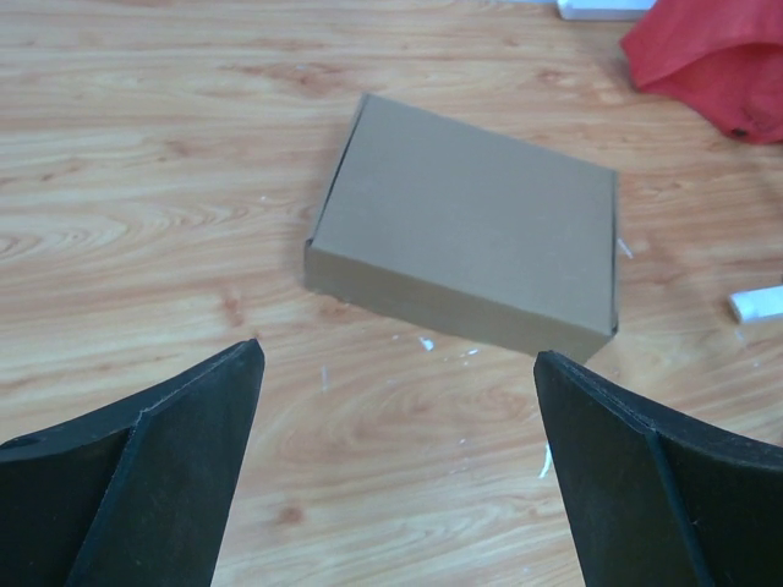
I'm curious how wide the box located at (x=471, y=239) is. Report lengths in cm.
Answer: About 25.6 cm.
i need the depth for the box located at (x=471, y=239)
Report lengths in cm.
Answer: About 39.9 cm.
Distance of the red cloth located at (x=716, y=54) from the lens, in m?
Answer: About 0.563 m.
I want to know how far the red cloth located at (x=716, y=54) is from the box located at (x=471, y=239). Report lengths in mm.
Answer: About 433 mm.
